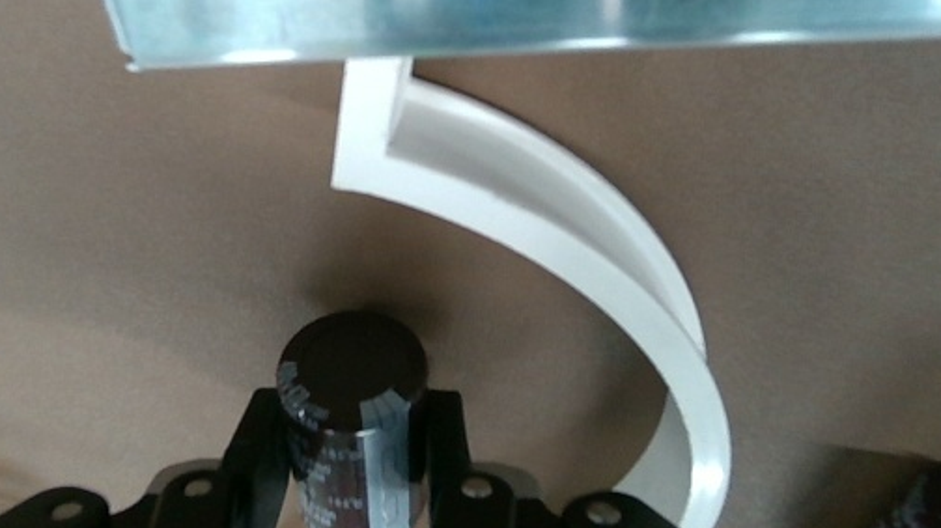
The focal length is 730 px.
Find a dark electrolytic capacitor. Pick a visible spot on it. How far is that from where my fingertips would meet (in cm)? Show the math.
Where the fingertips would meet: at (354, 456), depth ≈ 16.4 cm
Dark electrolytic capacitor: at (351, 418), depth ≈ 13.3 cm
Forward = object depth - fingertip depth = 13.3 - 16.4 = -3.1 cm
Right of the fingertips ≈ 0.1 cm
Down from the fingertips ≈ -1.9 cm
Distance = √(forward² + right² + down²) = √((-3.1)² + 0.1² + (-1.9)²) = 3.6 cm
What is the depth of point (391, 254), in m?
0.148
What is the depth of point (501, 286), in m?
0.149
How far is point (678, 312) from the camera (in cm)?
13.7
